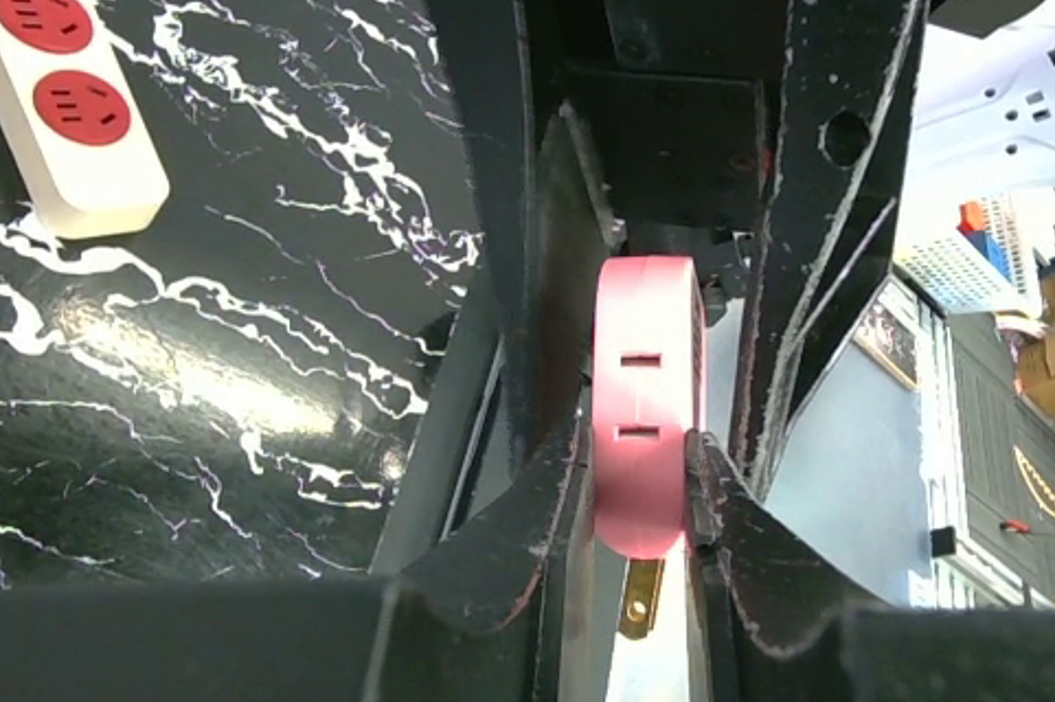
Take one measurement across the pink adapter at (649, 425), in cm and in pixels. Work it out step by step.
Physical span ≈ 5.4 cm
Edge pixels: (649, 257), (649, 558)
Span in pixels = 558 − 257 = 301 px
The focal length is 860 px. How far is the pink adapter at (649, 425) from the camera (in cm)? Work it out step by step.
Depth = focal length × physical span / span in pixels = 860 × 5.4 / 301 = 15.4 cm
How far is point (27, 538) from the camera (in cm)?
32.8
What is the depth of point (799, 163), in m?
0.149
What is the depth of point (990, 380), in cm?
328.3
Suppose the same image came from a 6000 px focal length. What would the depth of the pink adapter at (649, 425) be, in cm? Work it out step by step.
Depth = focal length × physical span / span in pixels = 6000 × 5.4 / 301 = 107.6 cm
